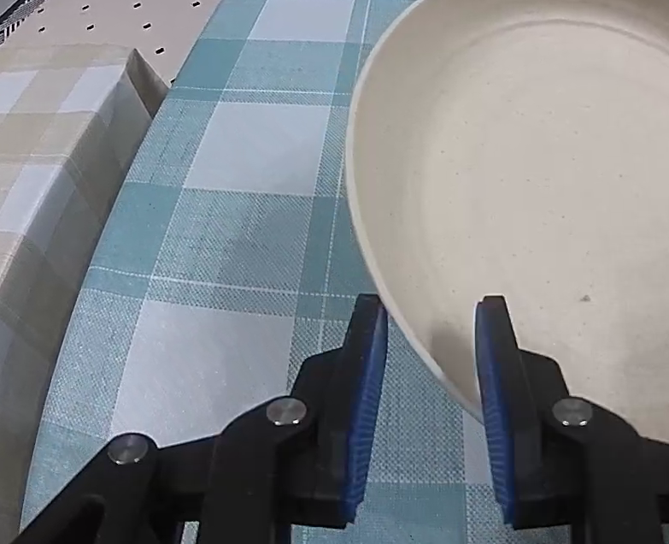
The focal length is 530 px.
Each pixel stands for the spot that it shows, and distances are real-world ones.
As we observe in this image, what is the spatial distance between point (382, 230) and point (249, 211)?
18.4 centimetres

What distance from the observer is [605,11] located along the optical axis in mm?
202

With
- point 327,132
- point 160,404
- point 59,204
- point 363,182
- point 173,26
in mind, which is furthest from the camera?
point 173,26

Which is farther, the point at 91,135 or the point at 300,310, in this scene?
the point at 91,135

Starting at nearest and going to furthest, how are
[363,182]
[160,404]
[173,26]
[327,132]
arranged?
[363,182]
[160,404]
[327,132]
[173,26]

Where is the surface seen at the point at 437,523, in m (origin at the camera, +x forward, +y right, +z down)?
(0.218, 0.041, 0.118)

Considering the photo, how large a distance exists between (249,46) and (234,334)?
0.273m

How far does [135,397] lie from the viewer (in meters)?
0.259

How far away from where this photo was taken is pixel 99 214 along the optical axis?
580 mm

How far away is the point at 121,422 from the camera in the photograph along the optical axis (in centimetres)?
25.2

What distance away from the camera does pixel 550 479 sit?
0.233ft

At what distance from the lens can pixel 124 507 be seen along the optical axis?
0.218ft

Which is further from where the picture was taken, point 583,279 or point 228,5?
point 228,5

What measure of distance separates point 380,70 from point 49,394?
0.805 ft

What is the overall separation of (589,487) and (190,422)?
22.3 cm

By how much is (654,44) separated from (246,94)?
296 millimetres

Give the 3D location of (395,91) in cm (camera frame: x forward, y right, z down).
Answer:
(17.3, 2.0, -6.2)

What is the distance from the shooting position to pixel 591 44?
0.202 meters

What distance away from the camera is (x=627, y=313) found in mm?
166

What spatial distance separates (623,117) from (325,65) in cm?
27.2

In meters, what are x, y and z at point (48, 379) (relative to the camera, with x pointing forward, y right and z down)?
(0.495, -0.308, 0.127)

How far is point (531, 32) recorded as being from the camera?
201 millimetres

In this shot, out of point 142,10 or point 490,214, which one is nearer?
point 490,214
